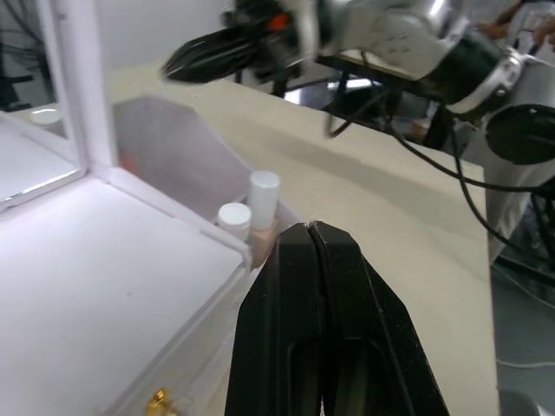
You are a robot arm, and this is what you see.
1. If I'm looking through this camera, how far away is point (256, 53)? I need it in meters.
0.264 m
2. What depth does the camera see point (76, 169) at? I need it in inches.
8.6 in
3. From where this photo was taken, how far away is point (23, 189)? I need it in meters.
0.201 m
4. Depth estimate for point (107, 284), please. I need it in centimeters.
16.9 cm
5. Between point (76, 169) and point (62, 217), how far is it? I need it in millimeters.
36 mm
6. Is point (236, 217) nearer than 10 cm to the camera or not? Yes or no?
no
